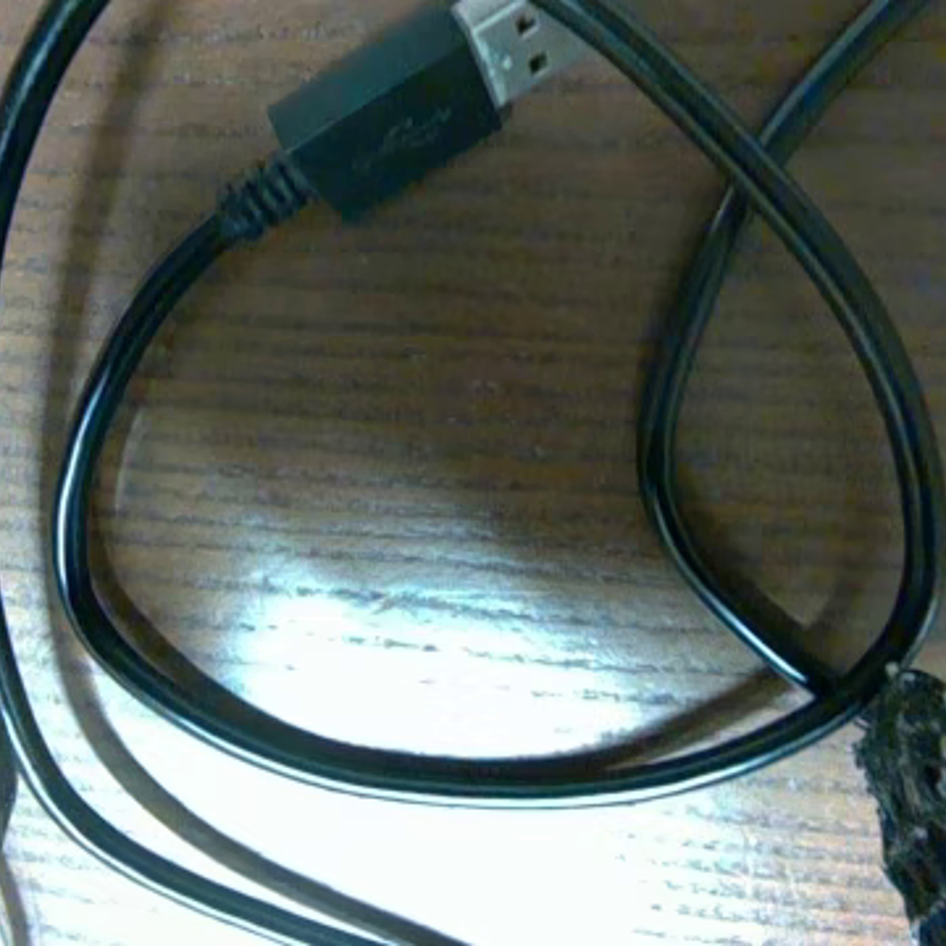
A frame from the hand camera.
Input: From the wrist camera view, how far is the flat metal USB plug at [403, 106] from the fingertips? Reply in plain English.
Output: approx 74 millimetres
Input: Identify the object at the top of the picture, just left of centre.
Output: It is a USB connector with a black housing and a silver metal end.
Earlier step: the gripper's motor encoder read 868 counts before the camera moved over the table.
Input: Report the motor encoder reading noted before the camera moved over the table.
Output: The motor encoder read 868 counts.
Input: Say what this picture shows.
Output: A black USB cable lies in loose loops on a shiny brown wood-grain surface, with a rough dark object at the lower right edge.
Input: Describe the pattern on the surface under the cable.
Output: The surface has a brown wood-grain pattern with fine streaks running roughly horizontally.
